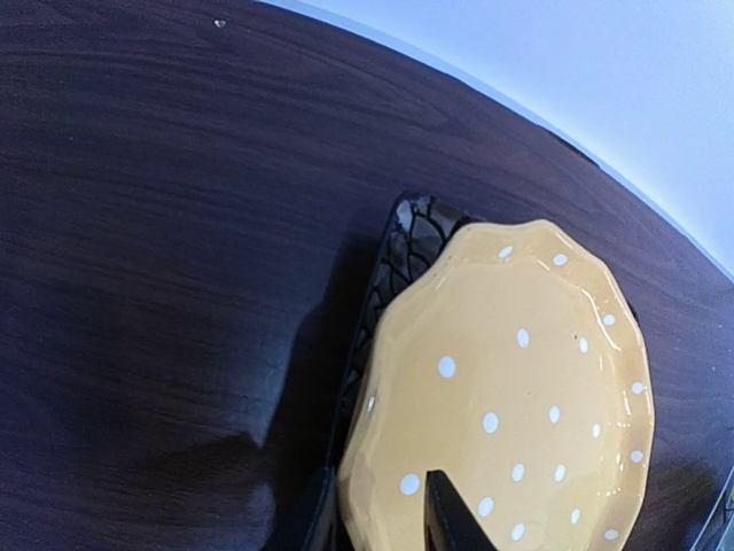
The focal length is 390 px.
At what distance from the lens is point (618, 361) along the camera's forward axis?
0.177 meters

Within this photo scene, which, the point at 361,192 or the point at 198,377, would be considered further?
the point at 361,192

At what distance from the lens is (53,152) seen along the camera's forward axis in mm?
116

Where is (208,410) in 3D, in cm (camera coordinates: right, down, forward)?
(-6.1, 4.4, 12.6)

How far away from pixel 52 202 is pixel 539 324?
0.211 m

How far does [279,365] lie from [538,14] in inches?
10.30

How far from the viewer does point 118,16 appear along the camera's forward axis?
140 millimetres

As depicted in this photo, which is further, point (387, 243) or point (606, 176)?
point (606, 176)

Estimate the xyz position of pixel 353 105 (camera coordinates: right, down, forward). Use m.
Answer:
(-0.012, -0.096, 0.188)

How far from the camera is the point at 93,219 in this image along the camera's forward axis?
0.121 m

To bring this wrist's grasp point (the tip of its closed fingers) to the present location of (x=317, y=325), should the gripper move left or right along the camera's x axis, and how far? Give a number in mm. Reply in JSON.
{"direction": "left", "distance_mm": 25}

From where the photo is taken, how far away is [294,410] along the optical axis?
0.139m

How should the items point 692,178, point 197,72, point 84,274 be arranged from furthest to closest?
point 692,178
point 197,72
point 84,274

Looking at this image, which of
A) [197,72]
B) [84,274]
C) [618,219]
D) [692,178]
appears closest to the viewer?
[84,274]

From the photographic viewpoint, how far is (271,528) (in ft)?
0.403

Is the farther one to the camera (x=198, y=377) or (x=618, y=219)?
(x=618, y=219)

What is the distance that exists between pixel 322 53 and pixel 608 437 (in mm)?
260

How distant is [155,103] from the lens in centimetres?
14.1

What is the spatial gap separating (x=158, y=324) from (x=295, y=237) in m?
0.065

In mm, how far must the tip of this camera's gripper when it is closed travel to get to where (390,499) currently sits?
24

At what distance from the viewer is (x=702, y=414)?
30.5 centimetres

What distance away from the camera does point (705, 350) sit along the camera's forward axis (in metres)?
0.338

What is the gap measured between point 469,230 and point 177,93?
144 millimetres

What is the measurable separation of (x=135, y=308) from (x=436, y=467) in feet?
0.399

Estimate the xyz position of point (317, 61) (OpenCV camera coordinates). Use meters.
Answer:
(-0.033, -0.124, 0.186)

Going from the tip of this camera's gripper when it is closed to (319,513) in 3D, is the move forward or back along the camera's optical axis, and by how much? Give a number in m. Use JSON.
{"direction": "back", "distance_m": 0.023}

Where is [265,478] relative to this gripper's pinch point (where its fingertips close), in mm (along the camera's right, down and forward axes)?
(-42, 18, 35)
